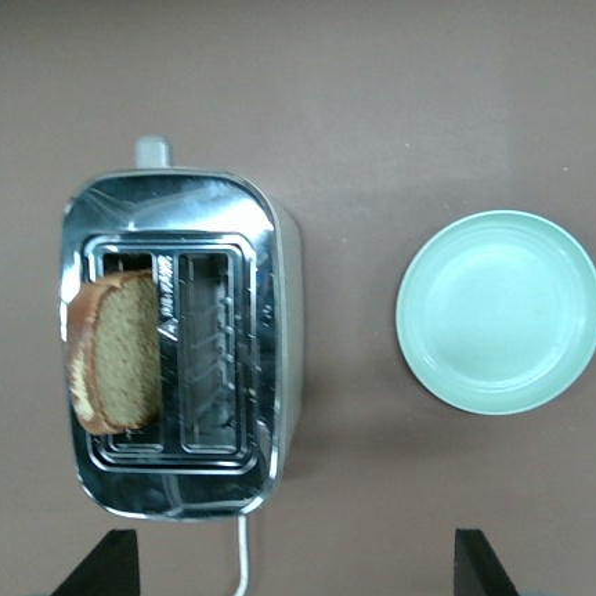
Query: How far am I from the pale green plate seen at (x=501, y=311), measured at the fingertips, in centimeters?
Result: 42 centimetres
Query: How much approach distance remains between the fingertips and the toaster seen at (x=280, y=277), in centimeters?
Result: 22 centimetres
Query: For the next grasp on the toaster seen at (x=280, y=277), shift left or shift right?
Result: left
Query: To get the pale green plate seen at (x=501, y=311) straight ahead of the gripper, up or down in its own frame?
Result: up
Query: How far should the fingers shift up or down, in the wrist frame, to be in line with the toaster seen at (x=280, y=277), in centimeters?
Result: up 9 centimetres
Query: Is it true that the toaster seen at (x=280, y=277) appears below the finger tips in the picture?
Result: no
